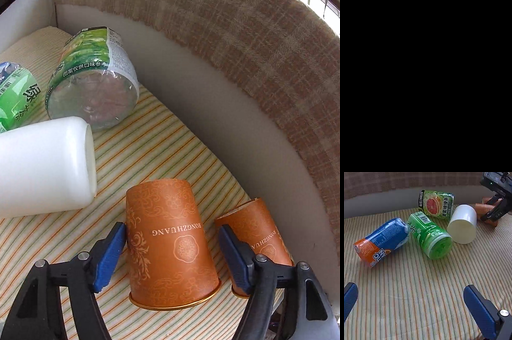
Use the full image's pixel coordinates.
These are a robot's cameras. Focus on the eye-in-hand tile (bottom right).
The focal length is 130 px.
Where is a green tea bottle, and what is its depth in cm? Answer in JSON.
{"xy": [429, 235], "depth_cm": 26.1}
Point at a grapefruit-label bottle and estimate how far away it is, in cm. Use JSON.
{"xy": [437, 204], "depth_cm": 33.6}
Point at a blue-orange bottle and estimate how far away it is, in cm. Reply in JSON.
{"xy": [381, 241], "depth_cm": 26.2}
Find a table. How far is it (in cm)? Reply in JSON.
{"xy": [408, 304], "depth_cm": 22.8}
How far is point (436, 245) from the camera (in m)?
0.252
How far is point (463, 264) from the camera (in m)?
0.280
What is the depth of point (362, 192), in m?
0.404
